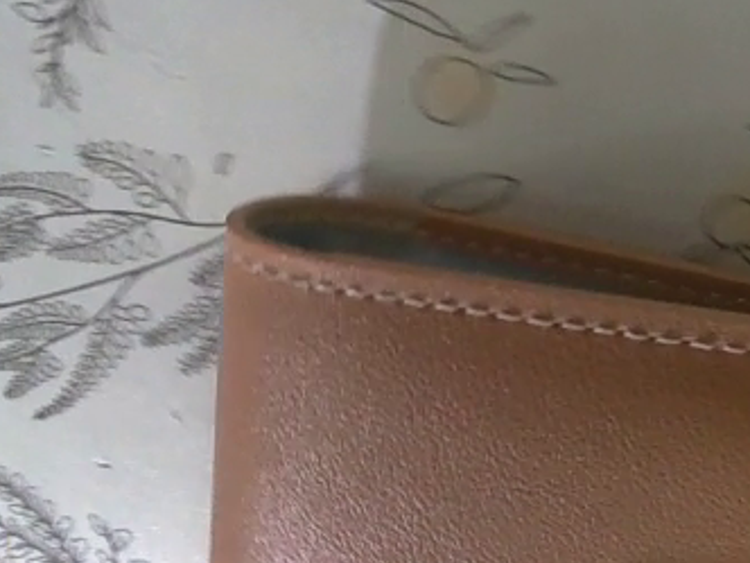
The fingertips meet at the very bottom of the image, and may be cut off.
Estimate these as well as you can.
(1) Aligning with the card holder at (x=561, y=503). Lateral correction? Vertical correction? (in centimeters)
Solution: right 1.4 cm, up 0.7 cm
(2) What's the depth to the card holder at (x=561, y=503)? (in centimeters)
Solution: 8.9 cm
